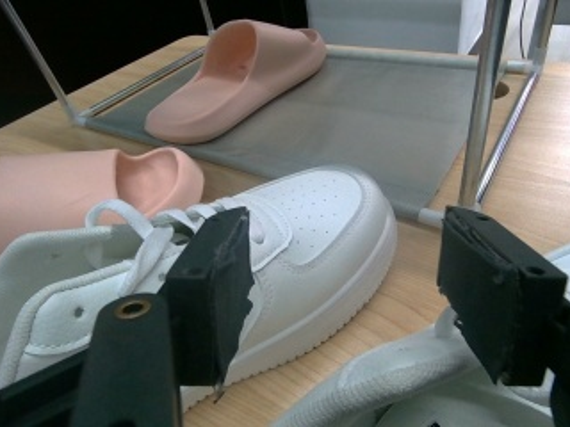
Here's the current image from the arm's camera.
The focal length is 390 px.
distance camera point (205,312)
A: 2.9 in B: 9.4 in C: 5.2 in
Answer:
A: 2.9 in
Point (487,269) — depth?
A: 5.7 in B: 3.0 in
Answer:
B: 3.0 in
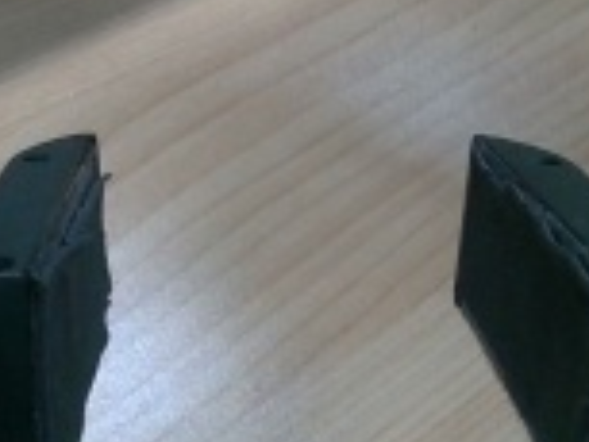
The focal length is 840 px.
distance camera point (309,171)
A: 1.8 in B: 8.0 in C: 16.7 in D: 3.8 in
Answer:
B: 8.0 in
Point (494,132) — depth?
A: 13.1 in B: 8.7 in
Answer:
B: 8.7 in
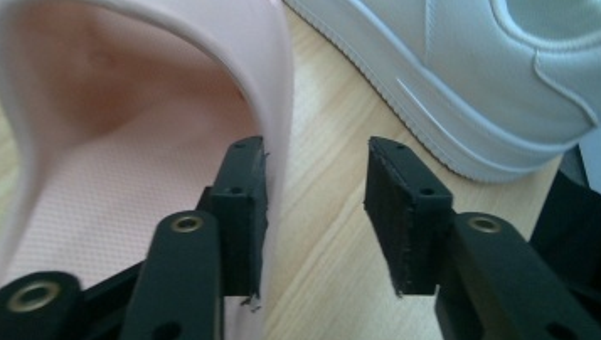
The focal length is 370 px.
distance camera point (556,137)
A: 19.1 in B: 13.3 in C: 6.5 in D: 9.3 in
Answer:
C: 6.5 in
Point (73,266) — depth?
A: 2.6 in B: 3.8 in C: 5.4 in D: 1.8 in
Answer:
C: 5.4 in
